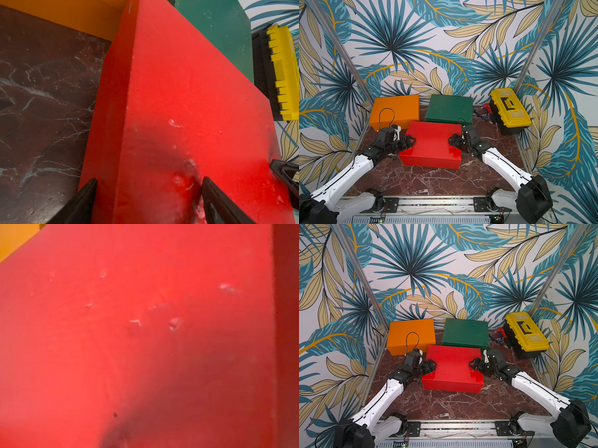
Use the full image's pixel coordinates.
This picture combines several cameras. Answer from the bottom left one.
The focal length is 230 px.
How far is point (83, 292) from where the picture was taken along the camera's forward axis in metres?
0.122

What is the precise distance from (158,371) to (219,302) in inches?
1.20

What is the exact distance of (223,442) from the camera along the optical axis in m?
0.061

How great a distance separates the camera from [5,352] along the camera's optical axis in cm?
20.0

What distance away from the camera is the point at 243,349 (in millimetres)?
59

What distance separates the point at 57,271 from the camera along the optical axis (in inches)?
5.72

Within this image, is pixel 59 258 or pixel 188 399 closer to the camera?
pixel 188 399

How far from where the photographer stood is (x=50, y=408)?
13.7 cm

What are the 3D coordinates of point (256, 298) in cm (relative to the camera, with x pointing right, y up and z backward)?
(2.9, 1.0, -5.8)

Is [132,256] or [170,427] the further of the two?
[132,256]

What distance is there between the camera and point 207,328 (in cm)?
6.8

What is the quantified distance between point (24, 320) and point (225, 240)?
152 millimetres

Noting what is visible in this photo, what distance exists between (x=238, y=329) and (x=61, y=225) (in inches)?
5.21

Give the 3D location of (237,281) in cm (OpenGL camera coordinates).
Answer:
(2.6, 1.5, -6.3)

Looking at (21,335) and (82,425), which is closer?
(82,425)

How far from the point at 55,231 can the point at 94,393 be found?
101mm

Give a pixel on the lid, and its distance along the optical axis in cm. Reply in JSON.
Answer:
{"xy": [138, 311], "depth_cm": 9.0}

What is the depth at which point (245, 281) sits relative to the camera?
0.061 metres
